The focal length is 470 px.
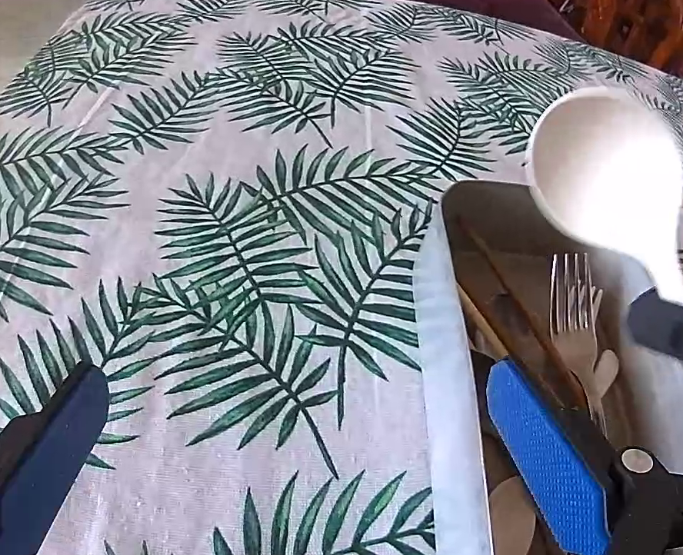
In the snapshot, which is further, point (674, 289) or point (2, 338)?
point (2, 338)

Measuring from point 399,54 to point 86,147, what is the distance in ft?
0.956

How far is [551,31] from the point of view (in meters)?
0.836

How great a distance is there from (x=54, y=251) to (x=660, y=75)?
0.775 m

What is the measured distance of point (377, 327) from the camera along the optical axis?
0.230 metres

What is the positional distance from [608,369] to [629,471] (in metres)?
0.179

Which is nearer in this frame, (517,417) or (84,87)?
(517,417)

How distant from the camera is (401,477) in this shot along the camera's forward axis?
0.614 ft

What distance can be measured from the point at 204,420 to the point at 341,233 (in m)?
0.125

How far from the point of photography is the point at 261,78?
1.132 feet

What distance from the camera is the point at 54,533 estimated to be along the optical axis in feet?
0.471

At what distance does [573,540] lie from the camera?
2.84 inches

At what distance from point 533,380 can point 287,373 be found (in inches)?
5.02

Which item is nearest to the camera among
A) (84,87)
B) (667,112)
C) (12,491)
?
(12,491)

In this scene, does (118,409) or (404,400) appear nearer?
(118,409)

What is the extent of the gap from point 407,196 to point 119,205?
17.3 cm

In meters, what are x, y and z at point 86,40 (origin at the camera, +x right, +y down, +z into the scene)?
(-0.241, -0.223, 0.361)

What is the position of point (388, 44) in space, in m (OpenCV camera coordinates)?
(0.049, -0.223, 0.416)

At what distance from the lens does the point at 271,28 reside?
405 millimetres

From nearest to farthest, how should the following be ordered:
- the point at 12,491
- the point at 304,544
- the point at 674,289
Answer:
the point at 12,491 < the point at 674,289 < the point at 304,544

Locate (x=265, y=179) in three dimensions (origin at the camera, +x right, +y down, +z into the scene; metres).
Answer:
(-0.046, -0.059, 0.279)

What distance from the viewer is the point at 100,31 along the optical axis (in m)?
0.374

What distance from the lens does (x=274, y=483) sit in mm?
178
